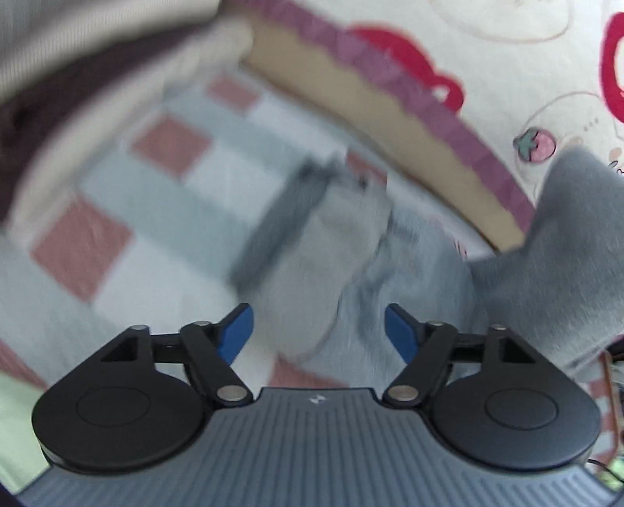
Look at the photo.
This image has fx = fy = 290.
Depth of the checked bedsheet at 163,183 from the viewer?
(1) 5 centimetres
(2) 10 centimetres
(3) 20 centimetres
3
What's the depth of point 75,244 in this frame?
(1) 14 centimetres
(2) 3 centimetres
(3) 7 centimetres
1
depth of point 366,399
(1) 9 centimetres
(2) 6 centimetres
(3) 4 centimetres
2
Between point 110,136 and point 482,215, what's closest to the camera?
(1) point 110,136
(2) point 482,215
1
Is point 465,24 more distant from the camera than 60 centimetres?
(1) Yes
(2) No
2
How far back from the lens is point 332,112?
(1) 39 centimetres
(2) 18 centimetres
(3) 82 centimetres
1
